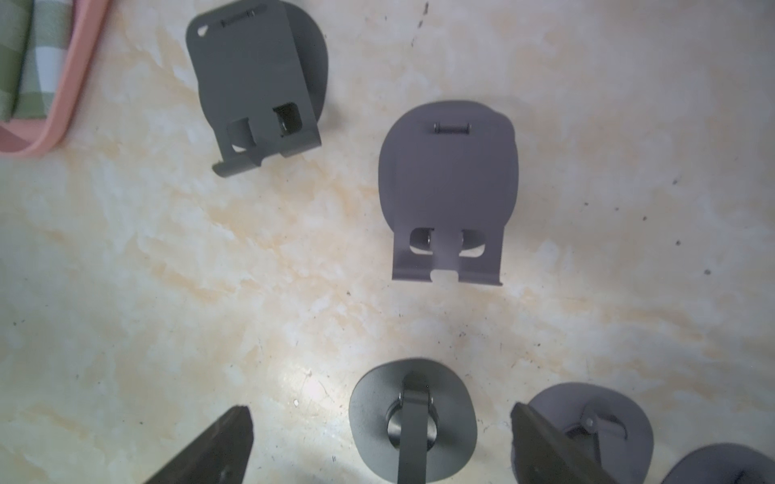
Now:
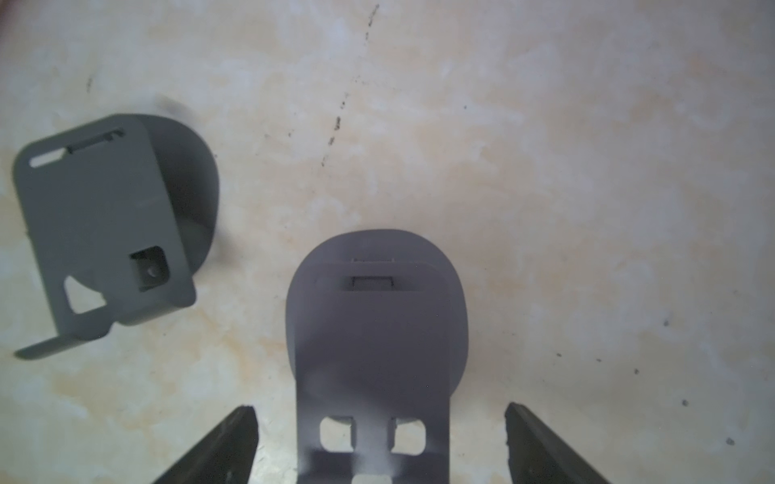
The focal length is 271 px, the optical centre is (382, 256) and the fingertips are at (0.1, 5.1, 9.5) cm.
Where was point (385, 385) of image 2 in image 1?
[458, 205]
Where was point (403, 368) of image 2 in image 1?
[472, 193]
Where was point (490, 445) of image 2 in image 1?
[526, 268]
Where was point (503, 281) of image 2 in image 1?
[549, 145]
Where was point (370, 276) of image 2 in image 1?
[452, 126]
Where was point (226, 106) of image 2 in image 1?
out of view
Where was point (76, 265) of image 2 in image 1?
[235, 115]
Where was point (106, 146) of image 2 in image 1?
[250, 20]
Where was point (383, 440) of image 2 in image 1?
[454, 246]
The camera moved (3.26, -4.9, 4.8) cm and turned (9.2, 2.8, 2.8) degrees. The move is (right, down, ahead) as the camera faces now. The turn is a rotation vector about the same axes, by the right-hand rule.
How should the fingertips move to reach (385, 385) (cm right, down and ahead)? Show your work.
In image 1: (458, 205)
Lens distortion: small, but non-square pixels can throw off triangulation
Depth ≈ 10.3 cm
Right of the camera ≈ 0.1 cm
Down from the camera ≈ 4.5 cm
From the fingertips = (right, down, depth) - fingertips = (0.1, 4.5, 10.3) - (0.1, 5.1, 9.5) = (0.0, -0.6, 0.8) cm
Between the fingers? maybe
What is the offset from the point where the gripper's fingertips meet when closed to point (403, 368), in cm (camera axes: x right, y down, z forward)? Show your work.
In image 1: (472, 193)
Lens distortion: small, but non-square pixels can throw off triangulation
Depth ≈ 10.2 cm
Right of the camera ≈ 0.8 cm
Down from the camera ≈ 3.9 cm
From the fingertips = (right, down, depth) - fingertips = (0.8, 3.9, 10.2) - (0.1, 5.1, 9.5) = (0.7, -1.2, 0.7) cm
Between the fingers? maybe
